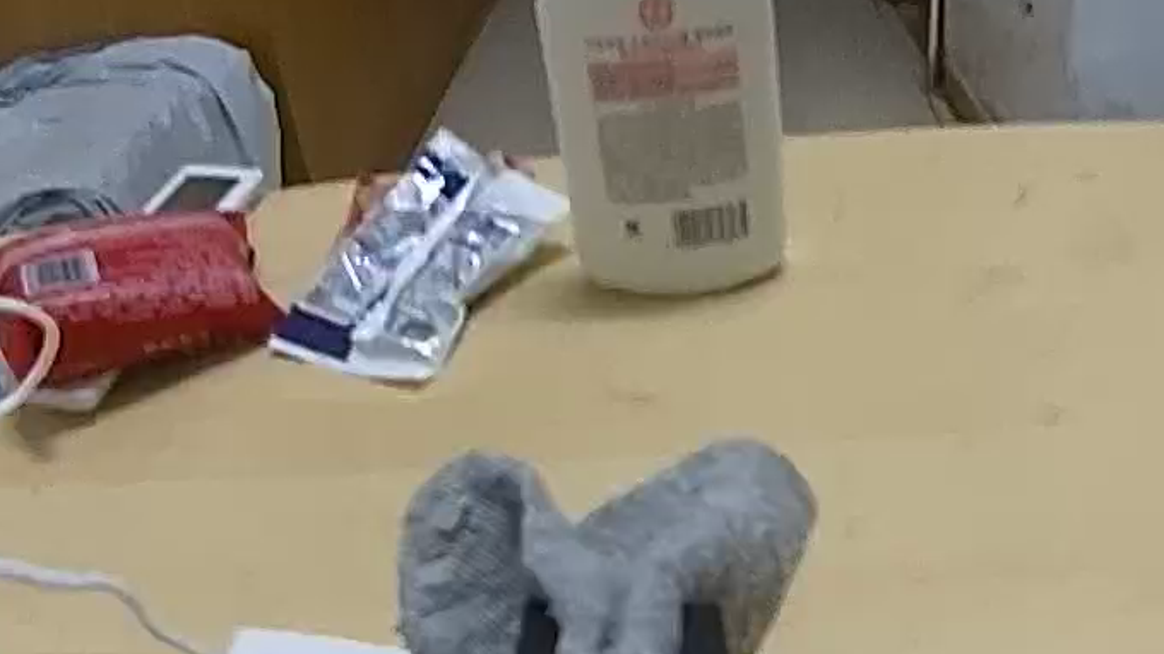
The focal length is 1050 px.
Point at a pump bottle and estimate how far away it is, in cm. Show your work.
Position in the image: (661, 107)
Endpoints: (540, 36), (772, 1)
Size in pixels = √((772 - 540)² + (36 - 1)²) = 235 px
Real size ≈ 8.0 cm
Depth = focal length · real size / size in pixels = 1050 · 8.0 / 235 = 35.7 cm
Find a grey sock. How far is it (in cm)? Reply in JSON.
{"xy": [618, 552], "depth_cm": 12.2}
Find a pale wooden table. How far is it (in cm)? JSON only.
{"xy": [1046, 483], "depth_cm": 29.4}
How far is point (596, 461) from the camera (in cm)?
33.0
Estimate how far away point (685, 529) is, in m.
0.129
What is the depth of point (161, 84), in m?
1.464
